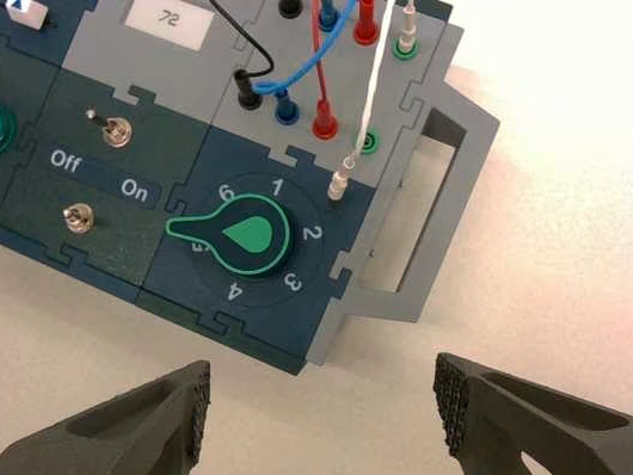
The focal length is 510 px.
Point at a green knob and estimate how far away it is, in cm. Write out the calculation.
Location: (251, 235)
Edges: (168, 235), (290, 235)
Apparent span = 290 - 168 = 122 px
Physical span: about 6.4 cm
Depth = focal length * physical span / apparent span = 510 * 6.4 / 122 = 26.8 cm
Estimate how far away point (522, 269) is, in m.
0.349
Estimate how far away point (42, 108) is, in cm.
30.1
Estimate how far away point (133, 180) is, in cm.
29.3
